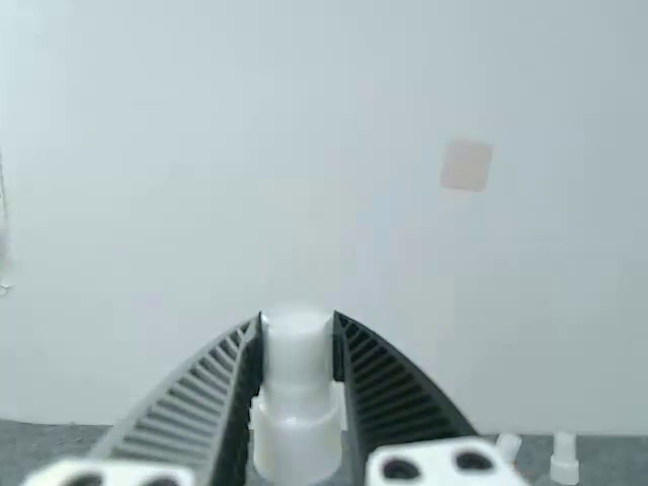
**Question:** What's the camera's distance to the pale wall at pixel (303, 152) in mm? Return JSON.
**Answer:** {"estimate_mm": 564}

**Question:** Camera distance of the surface at (69, 430) in mm? Return JSON.
**Answer:** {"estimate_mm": 603}

**Question:** am i right that the surface at (634, 432) is further from camera than the surface at (73, 57)
Return JSON.
**Answer:** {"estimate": true}

**Question:** For this image, determine the depth of the surface at (192, 107). Report lengths in mm. Return JSON.
**Answer:** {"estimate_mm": 544}

**Question:** How far back from the lens is the surface at (546, 409) in mm? Return JSON.
**Answer:** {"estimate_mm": 666}

**Question:** Guess how far the surface at (373, 306) is from the lens. Report lengths in mm. Return JSON.
**Answer:** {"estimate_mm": 612}

**Question:** Find the distance between the surface at (85, 390) and the camera. Report lengths in mm. Return JSON.
**Answer:** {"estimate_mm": 601}

